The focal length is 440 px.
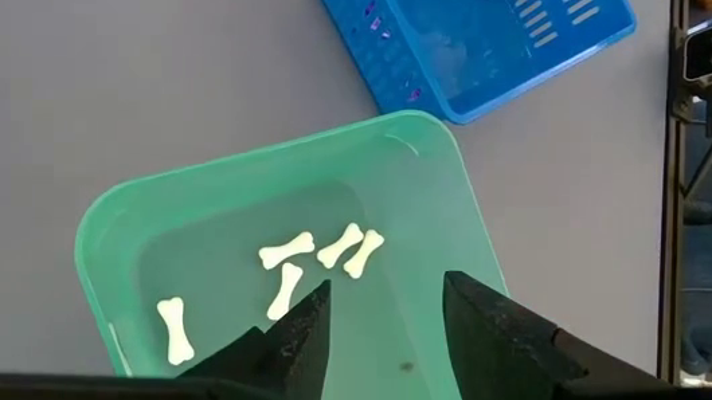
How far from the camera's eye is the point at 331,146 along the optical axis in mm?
156

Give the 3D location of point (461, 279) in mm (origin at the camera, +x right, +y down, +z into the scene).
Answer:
(23, 18, 97)

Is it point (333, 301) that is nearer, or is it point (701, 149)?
point (333, 301)

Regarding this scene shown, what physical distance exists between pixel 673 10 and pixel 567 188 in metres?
0.225

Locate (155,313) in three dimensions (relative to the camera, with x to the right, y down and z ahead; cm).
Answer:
(-8.1, 4.6, 17.0)

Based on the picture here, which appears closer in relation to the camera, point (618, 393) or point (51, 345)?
point (618, 393)

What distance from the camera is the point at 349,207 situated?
21.7 centimetres

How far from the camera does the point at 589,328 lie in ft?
0.923

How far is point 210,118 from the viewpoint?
0.638 ft

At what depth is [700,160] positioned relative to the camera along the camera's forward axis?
0.358m

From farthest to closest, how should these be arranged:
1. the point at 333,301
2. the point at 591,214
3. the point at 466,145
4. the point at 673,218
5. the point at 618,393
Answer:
the point at 673,218 → the point at 591,214 → the point at 466,145 → the point at 333,301 → the point at 618,393

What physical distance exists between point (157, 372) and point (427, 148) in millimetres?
140

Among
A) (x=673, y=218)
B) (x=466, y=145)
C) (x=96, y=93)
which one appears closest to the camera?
(x=96, y=93)

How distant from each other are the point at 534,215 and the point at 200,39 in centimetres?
21.5

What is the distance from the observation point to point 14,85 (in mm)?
162

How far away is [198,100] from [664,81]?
0.371 m

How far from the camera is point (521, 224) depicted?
27.0 centimetres

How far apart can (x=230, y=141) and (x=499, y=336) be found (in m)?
0.157

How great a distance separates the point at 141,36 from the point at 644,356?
36.0cm

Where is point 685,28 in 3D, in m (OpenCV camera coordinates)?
(0.284, -0.147, 0.390)

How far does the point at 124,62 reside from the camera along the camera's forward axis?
18.2 centimetres

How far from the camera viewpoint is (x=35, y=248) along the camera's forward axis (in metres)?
0.156

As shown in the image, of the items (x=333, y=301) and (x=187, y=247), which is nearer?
(x=187, y=247)
